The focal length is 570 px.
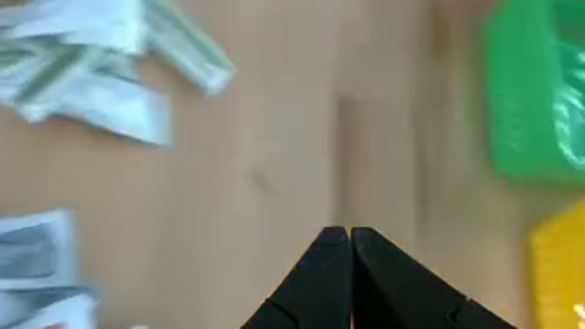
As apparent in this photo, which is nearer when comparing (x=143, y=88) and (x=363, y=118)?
(x=143, y=88)

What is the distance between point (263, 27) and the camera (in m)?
0.261

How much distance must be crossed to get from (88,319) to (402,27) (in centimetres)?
20.1

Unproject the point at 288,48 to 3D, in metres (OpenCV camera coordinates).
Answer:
(-0.002, -0.054, 0.264)

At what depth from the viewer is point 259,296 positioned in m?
0.227

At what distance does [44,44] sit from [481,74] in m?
0.214

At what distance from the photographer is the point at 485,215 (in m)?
0.279

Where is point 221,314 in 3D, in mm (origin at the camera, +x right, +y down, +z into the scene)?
(-27, 57, 220)

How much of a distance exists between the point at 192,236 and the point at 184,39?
82 millimetres

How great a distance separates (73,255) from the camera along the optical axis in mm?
197

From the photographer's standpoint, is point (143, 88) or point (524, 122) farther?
point (524, 122)

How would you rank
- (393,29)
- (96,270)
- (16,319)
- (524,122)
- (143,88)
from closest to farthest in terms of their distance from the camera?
(16,319)
(96,270)
(143,88)
(524,122)
(393,29)

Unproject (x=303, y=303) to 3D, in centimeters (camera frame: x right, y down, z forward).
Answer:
(0.2, 1.8, 7.3)

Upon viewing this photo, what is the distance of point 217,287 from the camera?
222 mm

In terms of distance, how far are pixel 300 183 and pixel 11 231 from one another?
112 mm

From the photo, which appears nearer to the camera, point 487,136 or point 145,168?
point 145,168

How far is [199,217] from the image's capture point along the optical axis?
0.226 meters

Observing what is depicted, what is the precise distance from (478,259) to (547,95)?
0.271 ft

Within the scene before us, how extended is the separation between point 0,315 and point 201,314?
0.068 m

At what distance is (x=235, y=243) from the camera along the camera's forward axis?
22.9 centimetres

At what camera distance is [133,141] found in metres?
0.225

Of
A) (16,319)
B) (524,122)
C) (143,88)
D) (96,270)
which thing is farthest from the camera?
(524,122)

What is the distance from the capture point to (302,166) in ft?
0.818
